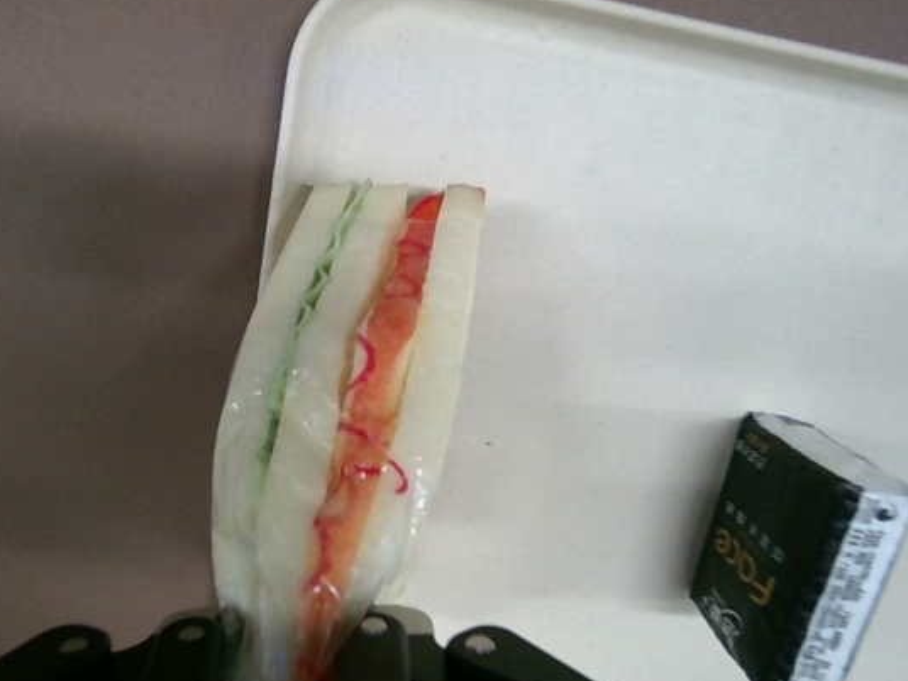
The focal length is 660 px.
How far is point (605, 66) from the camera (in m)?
0.196
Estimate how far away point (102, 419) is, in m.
0.224
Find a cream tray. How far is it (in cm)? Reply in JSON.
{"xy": [668, 238], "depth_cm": 21.0}
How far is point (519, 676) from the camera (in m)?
0.104
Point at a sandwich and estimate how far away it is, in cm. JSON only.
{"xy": [361, 420], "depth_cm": 12.9}
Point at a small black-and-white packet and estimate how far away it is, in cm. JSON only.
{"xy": [803, 558], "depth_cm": 18.8}
